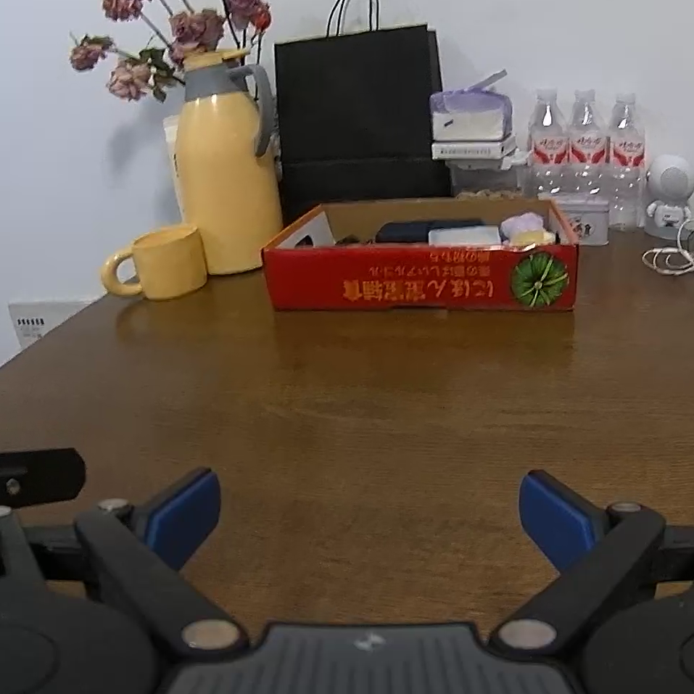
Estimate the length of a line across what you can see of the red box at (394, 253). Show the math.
True span ≈ 31.9 cm
Edge pixels: (263, 253), (578, 254)
Apparent span = √((578 − 263)² + (254 − 253)²) = 315 px
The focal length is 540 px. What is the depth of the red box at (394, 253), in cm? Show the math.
Depth = focal length × true span ÷ apparent span = 540 × 31.9 ÷ 315 = 54.7 cm
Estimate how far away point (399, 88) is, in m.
0.711
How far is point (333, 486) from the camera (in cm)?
32.6
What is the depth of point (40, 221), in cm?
111.9
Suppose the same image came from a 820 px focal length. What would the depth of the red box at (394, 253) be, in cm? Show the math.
Depth = focal length × true span ÷ apparent span = 820 × 31.9 ÷ 315 = 83.0 cm
